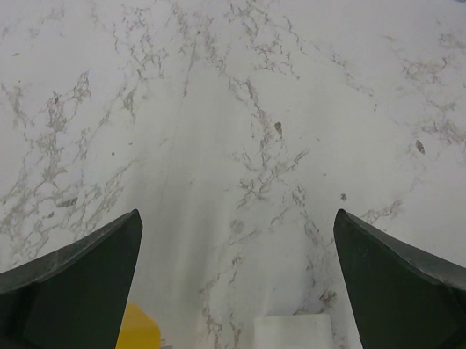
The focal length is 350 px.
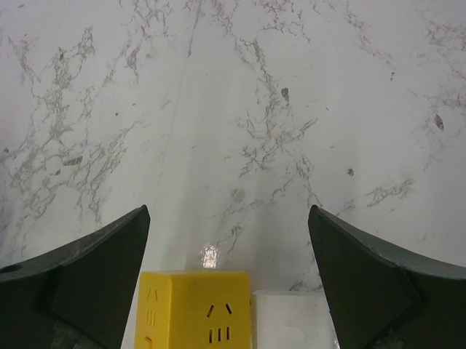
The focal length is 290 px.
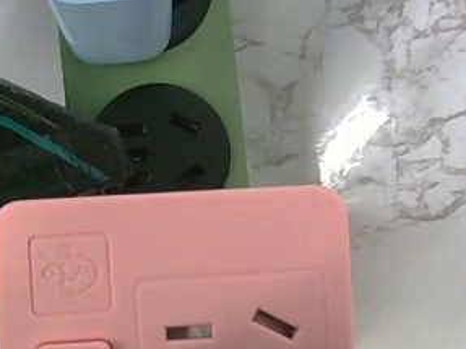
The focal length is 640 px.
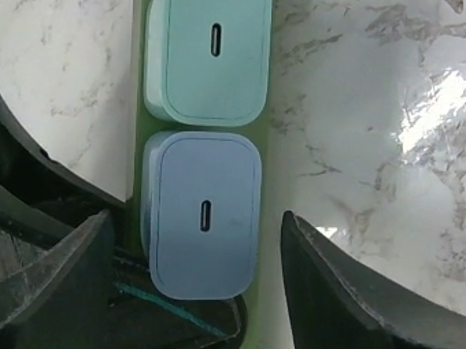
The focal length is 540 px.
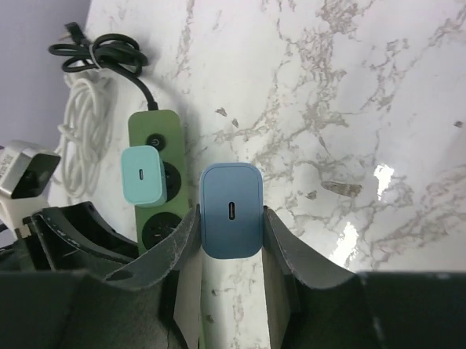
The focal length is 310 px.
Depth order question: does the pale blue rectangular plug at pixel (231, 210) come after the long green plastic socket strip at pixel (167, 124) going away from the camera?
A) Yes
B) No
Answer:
B
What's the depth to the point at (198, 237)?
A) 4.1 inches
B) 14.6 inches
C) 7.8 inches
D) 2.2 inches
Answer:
A
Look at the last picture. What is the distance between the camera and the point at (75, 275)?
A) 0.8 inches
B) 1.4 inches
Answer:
B
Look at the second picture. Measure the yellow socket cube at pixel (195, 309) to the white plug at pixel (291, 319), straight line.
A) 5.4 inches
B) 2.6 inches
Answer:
B
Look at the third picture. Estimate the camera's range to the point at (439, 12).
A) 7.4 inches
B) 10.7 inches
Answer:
A
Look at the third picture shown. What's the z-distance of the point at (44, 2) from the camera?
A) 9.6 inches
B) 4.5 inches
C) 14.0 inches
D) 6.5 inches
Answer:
A
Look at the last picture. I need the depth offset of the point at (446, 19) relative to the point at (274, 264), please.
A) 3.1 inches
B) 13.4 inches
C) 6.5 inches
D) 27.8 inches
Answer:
A
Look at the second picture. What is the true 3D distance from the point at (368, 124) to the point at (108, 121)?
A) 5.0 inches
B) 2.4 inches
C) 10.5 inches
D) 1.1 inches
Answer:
C
